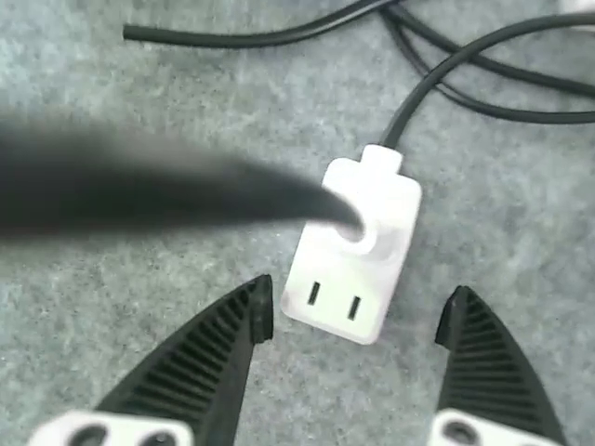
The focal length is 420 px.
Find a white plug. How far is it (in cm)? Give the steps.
Position in the image: (344, 274)
Edges: (324, 330), (387, 148)
Apparent span = √((387 - 324)² + (330 - 148)²) = 193 px
True span ≈ 5.8 cm
Depth = focal length × true span / apparent span = 420 × 5.8 / 193 = 12.6 cm
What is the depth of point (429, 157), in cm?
13.6
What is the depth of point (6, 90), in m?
0.147
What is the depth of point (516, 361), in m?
0.096
